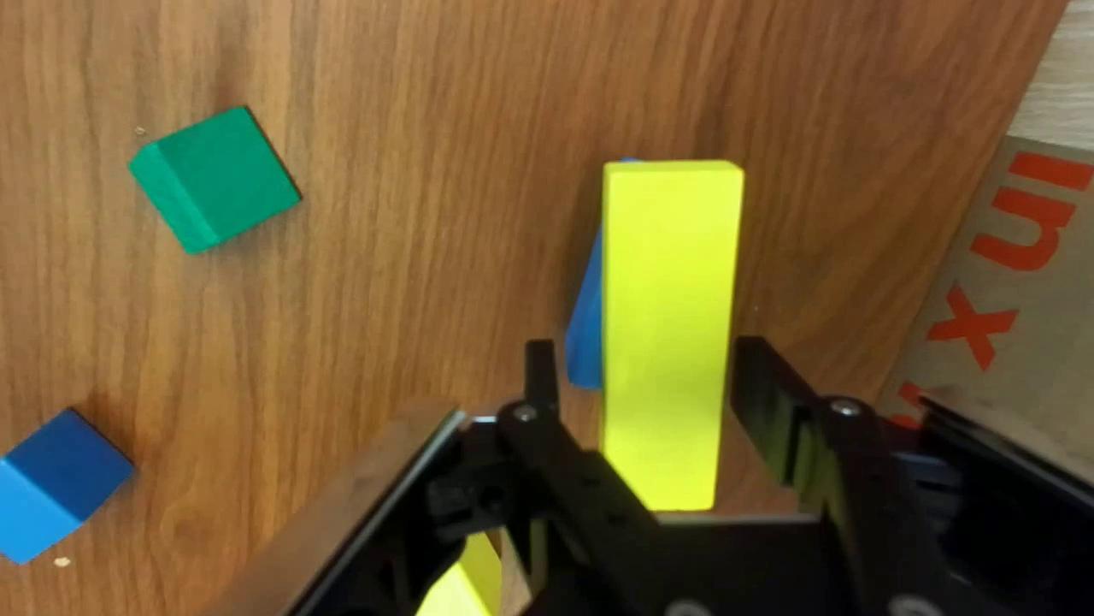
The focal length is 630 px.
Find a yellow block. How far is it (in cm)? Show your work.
Position in the image: (670, 199)
Edge pixels: (604, 334), (728, 336)
Size in pixels = sqrt((728 - 604)**2 + (336 - 334)**2) = 124 px
True size ~ 3.1 cm
Depth = focal length * true size / size in pixels = 630 * 3.1 / 124 = 15.8 cm
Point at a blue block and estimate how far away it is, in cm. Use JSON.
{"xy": [66, 469], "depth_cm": 19.7}
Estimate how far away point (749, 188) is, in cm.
18.2
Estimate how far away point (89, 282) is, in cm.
19.4
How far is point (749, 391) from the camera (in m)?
0.151
